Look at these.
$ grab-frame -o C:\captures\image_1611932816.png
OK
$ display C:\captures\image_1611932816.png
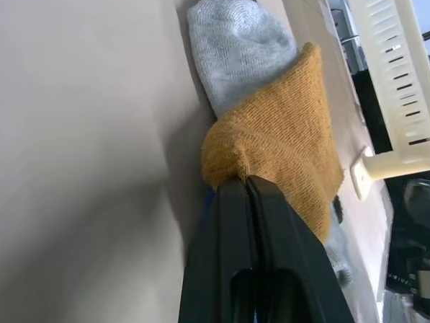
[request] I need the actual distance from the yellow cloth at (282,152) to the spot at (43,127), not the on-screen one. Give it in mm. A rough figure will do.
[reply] 86 mm
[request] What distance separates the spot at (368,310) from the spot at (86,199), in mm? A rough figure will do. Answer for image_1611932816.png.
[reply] 286 mm
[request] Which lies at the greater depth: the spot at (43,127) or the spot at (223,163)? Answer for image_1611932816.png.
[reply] the spot at (223,163)
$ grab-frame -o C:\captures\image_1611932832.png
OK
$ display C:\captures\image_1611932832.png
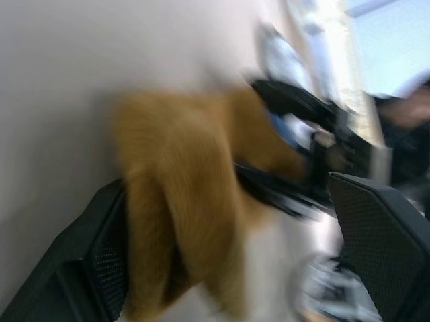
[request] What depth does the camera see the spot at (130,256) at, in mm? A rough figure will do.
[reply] 75 mm
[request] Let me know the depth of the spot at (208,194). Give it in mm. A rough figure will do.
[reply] 79 mm
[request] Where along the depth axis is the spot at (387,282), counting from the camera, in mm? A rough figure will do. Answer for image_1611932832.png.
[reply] 66 mm
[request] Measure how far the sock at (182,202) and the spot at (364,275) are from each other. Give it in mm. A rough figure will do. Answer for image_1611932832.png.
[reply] 58 mm
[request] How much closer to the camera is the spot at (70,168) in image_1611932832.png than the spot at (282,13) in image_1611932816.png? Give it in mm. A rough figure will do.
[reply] 218 mm
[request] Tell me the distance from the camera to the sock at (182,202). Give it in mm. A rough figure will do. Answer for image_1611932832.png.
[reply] 78 mm
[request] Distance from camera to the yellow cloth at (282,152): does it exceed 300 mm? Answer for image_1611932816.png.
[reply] no
